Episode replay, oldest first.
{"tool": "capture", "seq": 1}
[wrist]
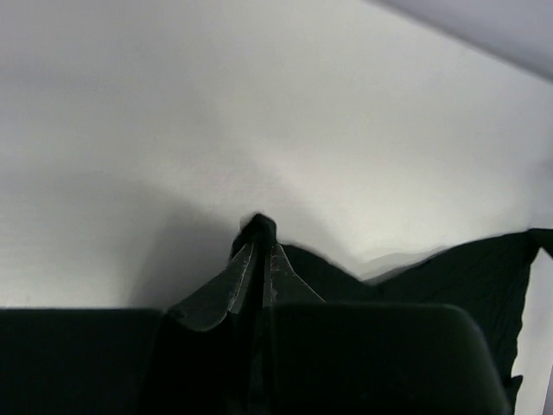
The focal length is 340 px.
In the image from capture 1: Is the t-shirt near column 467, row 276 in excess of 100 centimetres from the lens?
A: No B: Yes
A
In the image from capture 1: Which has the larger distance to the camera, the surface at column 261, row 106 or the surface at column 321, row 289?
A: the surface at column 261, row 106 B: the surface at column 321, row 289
B
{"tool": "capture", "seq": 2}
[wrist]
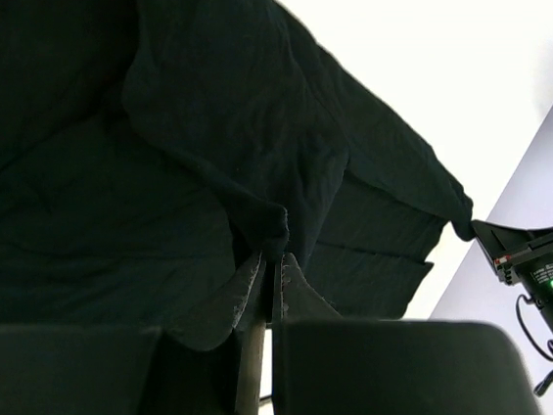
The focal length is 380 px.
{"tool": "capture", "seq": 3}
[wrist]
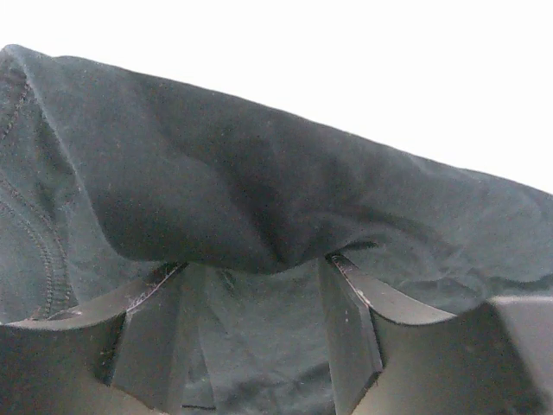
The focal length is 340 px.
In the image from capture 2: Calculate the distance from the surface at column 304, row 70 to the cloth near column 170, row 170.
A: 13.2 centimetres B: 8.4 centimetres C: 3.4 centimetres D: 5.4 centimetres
A
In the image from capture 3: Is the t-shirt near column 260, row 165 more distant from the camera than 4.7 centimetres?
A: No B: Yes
B
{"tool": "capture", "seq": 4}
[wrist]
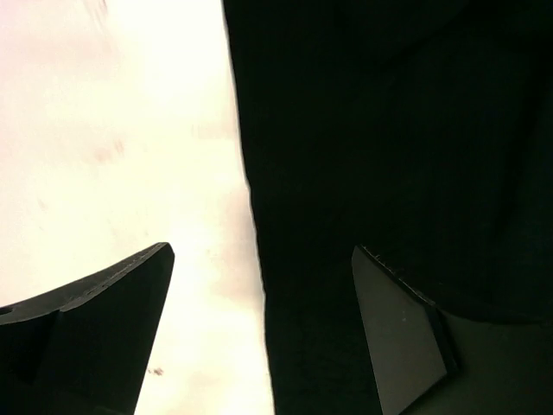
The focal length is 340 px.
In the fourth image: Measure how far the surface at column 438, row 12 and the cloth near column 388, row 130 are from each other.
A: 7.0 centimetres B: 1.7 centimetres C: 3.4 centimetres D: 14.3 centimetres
A
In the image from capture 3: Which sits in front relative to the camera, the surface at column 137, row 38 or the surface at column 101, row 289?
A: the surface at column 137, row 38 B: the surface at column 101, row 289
A
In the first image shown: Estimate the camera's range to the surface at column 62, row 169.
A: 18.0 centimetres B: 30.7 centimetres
A
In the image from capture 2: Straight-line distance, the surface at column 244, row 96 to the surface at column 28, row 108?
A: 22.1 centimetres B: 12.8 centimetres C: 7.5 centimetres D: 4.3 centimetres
B
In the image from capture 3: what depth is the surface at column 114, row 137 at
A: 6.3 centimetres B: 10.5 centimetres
B
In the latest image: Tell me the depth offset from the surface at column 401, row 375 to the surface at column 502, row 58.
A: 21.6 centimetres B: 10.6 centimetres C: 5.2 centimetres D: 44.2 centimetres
B
